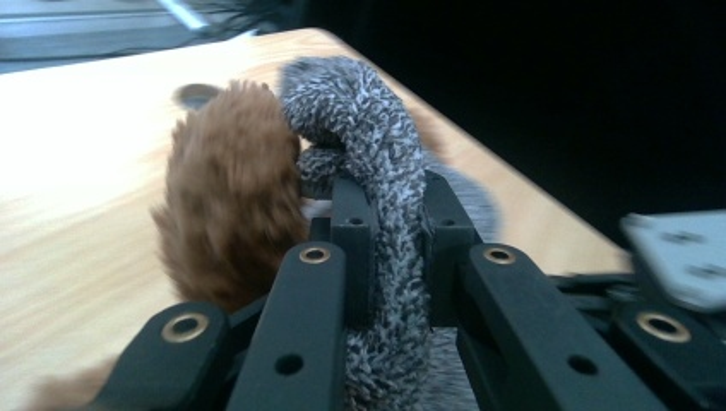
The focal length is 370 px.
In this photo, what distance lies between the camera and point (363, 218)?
0.086 meters

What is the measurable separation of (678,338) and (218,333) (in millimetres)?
73

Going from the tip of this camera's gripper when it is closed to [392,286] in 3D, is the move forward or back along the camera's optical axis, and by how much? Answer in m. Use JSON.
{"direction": "back", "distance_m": 0.019}

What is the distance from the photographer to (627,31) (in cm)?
46.7

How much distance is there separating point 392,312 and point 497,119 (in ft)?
1.871

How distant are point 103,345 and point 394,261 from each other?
19.6 cm

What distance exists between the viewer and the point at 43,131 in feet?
0.903

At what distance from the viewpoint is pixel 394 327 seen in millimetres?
87

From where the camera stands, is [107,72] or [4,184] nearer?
[4,184]

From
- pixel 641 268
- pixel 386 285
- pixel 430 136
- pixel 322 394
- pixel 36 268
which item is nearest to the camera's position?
pixel 322 394

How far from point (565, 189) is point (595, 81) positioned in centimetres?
15.6

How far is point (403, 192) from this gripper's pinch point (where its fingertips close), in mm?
14

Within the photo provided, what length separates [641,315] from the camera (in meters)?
0.061

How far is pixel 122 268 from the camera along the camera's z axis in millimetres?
230

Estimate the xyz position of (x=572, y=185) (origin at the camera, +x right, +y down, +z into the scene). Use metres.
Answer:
(0.314, -0.030, 0.554)

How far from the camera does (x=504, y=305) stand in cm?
6.3

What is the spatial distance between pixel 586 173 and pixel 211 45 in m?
0.532

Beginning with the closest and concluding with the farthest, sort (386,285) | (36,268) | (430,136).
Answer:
(386,285)
(36,268)
(430,136)

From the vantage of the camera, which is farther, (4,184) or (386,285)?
(4,184)

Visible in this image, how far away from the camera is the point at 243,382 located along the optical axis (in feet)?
0.159

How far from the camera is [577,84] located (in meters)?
0.515

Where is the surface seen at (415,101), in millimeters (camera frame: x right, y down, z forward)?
(70, -140, 499)

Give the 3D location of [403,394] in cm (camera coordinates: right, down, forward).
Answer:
(1.0, 4.5, 8.9)

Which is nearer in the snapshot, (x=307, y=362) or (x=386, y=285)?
(x=307, y=362)

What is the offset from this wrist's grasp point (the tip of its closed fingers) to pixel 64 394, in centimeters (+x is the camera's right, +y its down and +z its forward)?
(-15.1, 9.7, 7.4)

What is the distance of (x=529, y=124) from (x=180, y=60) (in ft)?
1.581

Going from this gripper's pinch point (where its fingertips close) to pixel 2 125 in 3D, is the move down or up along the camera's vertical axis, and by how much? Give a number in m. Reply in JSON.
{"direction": "up", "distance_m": 0.053}
